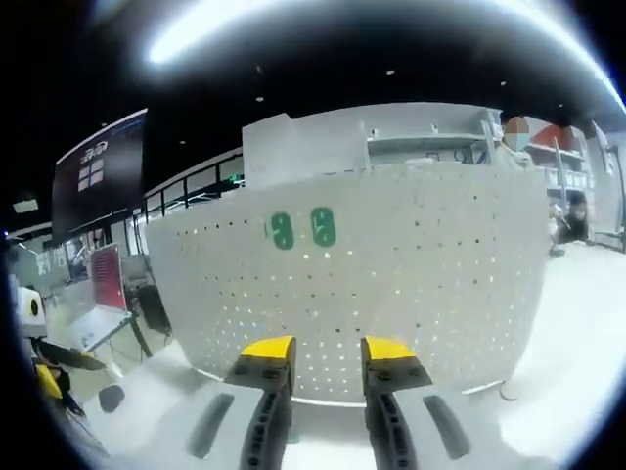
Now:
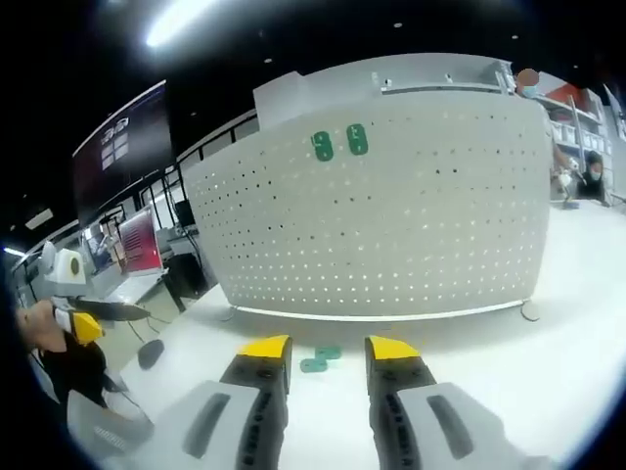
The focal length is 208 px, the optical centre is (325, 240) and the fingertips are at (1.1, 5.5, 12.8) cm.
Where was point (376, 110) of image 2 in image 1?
[345, 191]
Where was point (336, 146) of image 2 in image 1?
[298, 233]
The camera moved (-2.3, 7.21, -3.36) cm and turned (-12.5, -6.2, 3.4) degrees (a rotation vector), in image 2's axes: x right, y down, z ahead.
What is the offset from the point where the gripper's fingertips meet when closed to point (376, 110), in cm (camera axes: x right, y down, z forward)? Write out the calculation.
In image 1: (345, 191)
Lens distortion: too large to triangulate
Depth by eye ≈ 23.5 cm
Right of the camera ≈ 6.9 cm
Down from the camera ≈ -17.7 cm
From the fingertips = (right, down, depth) - fingertips = (6.9, -17.7, 23.5) - (1.1, 5.5, 12.8) = (5.8, -23.2, 10.7) cm
Would closing now pinch that exact spot? no
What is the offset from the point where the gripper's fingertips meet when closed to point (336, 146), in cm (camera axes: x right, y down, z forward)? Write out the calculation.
In image 1: (298, 233)
Lens distortion: too large to triangulate
Depth by eye ≈ 27.1 cm
Right of the camera ≈ 1.7 cm
Down from the camera ≈ -13.3 cm
From the fingertips = (right, down, depth) - fingertips = (1.7, -13.3, 27.1) - (1.1, 5.5, 12.8) = (0.6, -18.8, 14.3) cm
Would closing now pinch that exact spot? no
